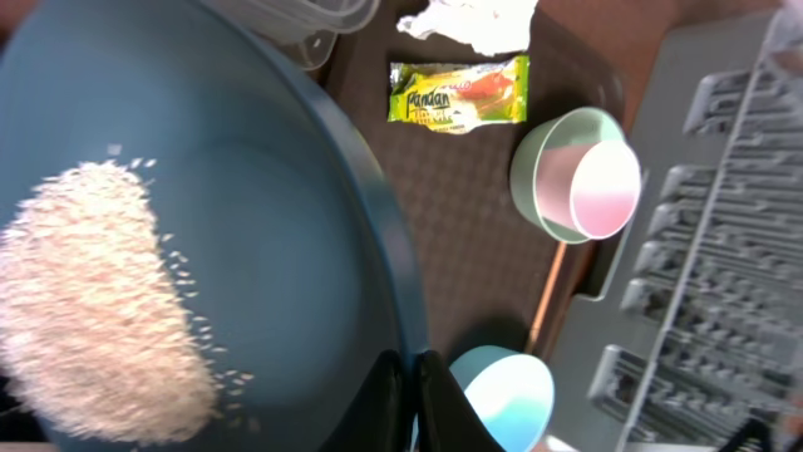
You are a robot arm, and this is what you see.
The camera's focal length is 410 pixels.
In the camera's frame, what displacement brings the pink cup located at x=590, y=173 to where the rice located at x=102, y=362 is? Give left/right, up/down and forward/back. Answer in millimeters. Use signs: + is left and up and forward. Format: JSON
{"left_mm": 250, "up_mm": -88, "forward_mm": -173}
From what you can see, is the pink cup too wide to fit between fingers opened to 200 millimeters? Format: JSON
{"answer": false}
